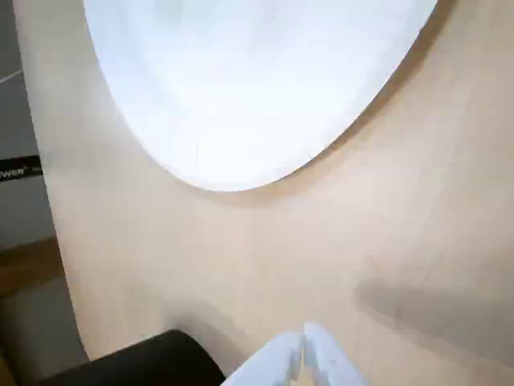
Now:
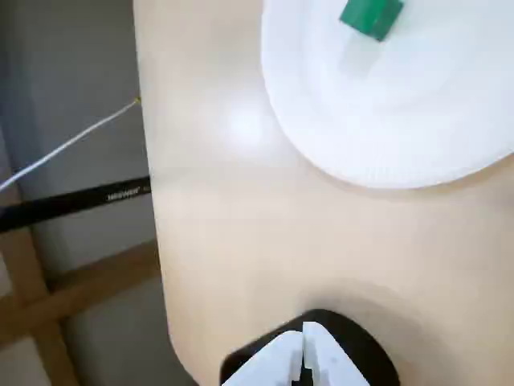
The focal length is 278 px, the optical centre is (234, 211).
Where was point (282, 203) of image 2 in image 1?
[142, 199]
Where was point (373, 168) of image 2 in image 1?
[200, 167]
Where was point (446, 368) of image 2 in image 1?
out of view
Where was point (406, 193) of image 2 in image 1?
[238, 201]
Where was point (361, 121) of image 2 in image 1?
[188, 106]
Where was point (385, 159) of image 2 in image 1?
[209, 157]
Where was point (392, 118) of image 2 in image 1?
[214, 106]
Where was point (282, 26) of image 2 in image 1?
out of view
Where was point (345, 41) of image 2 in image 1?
out of view
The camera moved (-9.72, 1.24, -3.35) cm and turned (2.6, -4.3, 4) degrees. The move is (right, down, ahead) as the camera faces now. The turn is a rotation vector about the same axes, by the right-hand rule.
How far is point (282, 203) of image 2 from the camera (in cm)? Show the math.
Same point in image 1: (142, 199)
Lens distortion: small
Without the rotation = (142, 199) rotated by (-2.6, 4.3, -4) degrees = (164, 217)
Parallax in x = 164 - 282 = -118 px
Pixels from centre = 164 - 234 = -70 px
Depth = (focal length · move right - pixels from centre · move ahead) / parallax = (278 · (-9.72) - (-70) · (-3.35)) / (-118) = (-2702.16 - 234.5) / (-118) = -2936.66 / (-118) = 24.9 cm
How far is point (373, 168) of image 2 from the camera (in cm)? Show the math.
Same point in image 1: (200, 167)
Lens distortion: small
Without the rotation = (200, 167) rotated by (-2.6, 4.3, -4) degrees = (219, 182)
Parallax in x = 219 - 373 = -154 px
Pixels from centre = 219 - 234 = -15 px
Depth = (focal length · move right - pixels from centre · move ahead) / parallax = (278 · (-9.72) - (-15) · (-3.35)) / (-154) = (-2702.16 - 50.25) / (-154) = -2752.41 / (-154) = 17.9 cm
